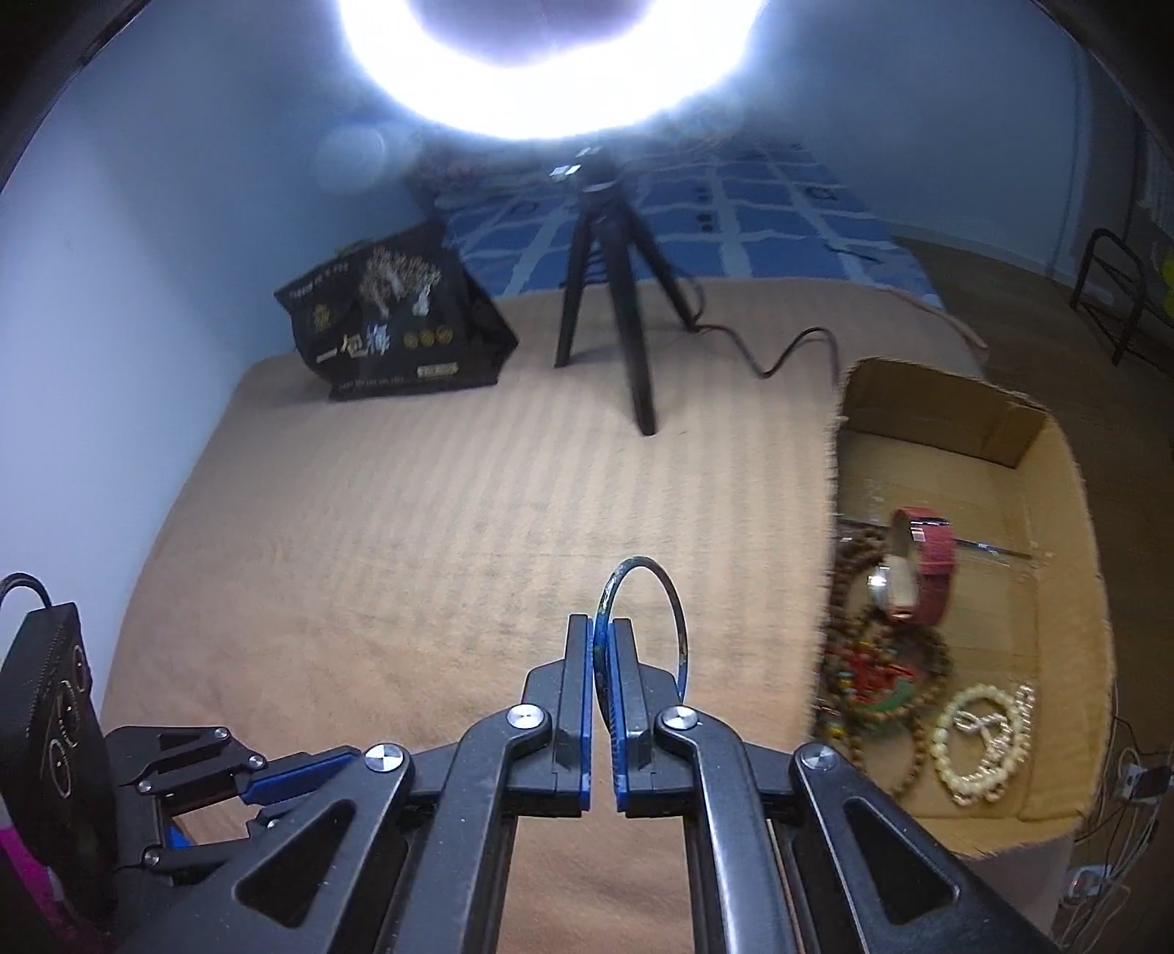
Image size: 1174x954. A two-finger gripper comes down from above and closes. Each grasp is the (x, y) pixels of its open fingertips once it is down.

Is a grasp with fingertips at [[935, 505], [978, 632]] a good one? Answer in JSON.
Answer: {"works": false, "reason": "misses"}

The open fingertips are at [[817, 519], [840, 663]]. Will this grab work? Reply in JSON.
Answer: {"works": false, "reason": "misses"}

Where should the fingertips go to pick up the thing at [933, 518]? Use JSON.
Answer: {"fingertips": [[892, 510], [933, 643]]}

